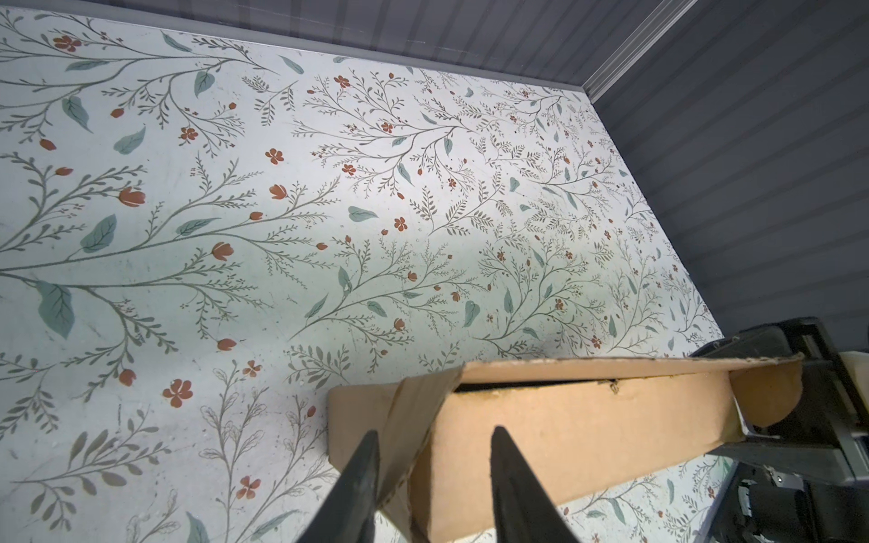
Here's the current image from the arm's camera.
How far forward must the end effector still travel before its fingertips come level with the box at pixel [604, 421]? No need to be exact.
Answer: 5 cm more.
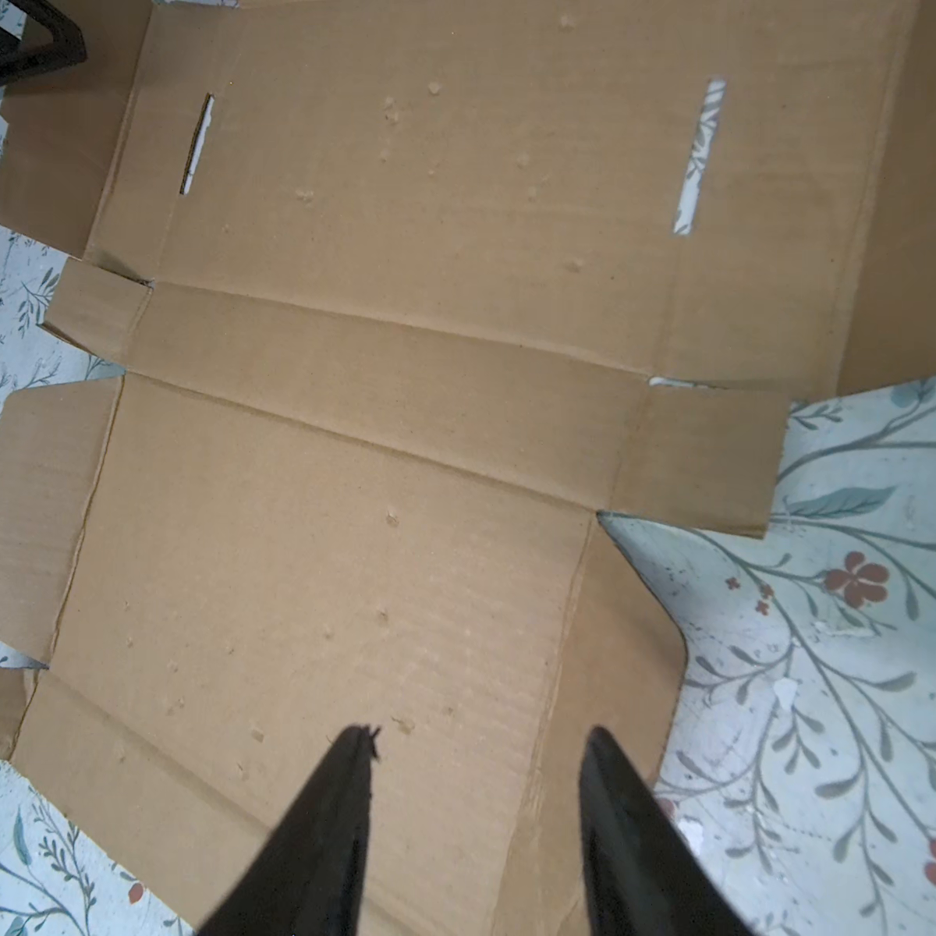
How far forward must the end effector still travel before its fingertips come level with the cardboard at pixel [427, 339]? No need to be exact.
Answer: 16 cm more.
